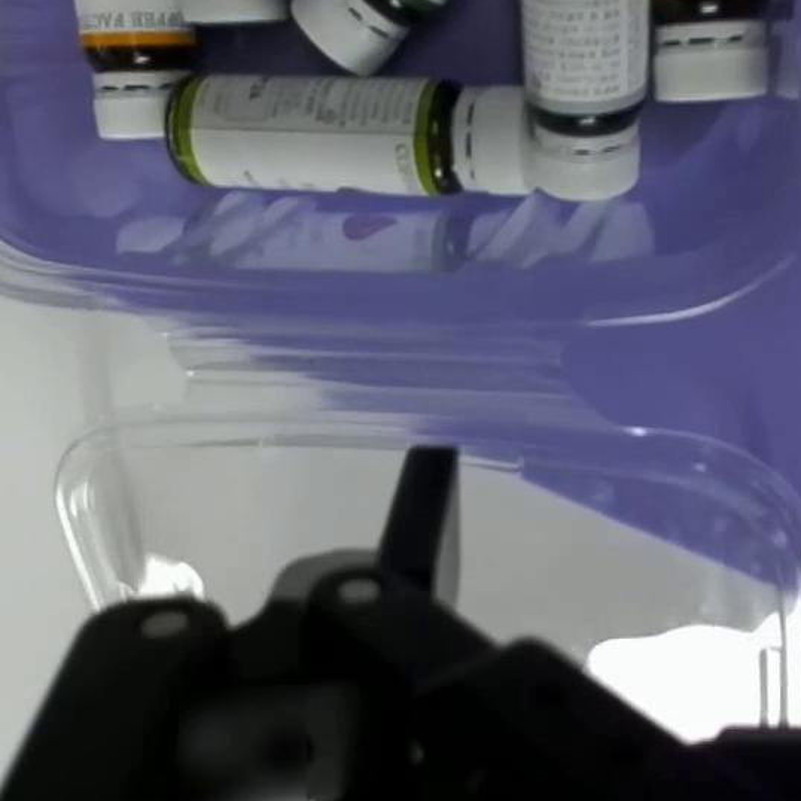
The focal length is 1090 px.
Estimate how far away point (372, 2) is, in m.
0.217
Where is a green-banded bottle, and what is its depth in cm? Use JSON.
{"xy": [308, 133], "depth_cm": 22.5}
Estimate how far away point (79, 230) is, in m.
0.277
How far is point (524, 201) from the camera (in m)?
0.230
